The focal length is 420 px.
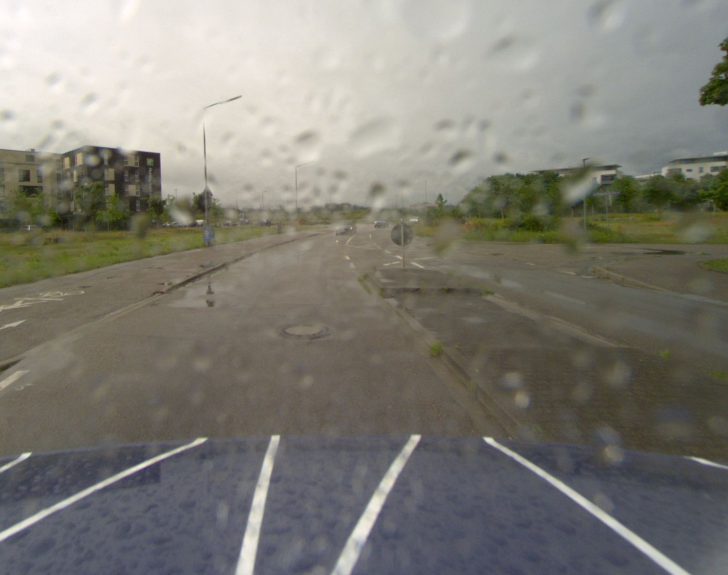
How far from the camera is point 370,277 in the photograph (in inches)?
440

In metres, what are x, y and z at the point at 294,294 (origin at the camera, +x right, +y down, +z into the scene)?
(-1.61, 0.16, 9.18)

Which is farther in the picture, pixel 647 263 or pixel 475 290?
pixel 647 263

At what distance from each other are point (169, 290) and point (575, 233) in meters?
28.6

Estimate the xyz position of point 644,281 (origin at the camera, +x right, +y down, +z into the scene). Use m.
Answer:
(6.23, -0.27, 11.29)

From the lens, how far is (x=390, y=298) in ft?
28.8

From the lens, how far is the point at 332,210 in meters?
77.2

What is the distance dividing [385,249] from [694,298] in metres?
14.4

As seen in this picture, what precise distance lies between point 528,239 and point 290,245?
15820 mm

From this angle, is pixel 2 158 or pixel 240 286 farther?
pixel 2 158

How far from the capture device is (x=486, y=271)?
13536 mm

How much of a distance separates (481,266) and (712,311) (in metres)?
7.09

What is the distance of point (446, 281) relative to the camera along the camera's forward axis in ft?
35.6

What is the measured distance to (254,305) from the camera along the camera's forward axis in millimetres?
7938

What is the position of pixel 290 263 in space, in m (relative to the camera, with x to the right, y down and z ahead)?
(-2.70, -0.84, 14.69)

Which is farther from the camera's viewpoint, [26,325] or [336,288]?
[336,288]

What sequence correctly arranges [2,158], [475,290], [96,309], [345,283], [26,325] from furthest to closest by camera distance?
[2,158]
[345,283]
[475,290]
[96,309]
[26,325]

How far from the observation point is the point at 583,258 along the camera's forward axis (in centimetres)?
1855

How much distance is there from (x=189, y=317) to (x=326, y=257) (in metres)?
11.7

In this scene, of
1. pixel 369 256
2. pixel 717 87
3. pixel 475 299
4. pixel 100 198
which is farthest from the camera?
pixel 100 198

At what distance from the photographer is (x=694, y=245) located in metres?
26.6

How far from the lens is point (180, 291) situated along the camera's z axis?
366 inches

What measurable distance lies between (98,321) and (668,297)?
10.9m
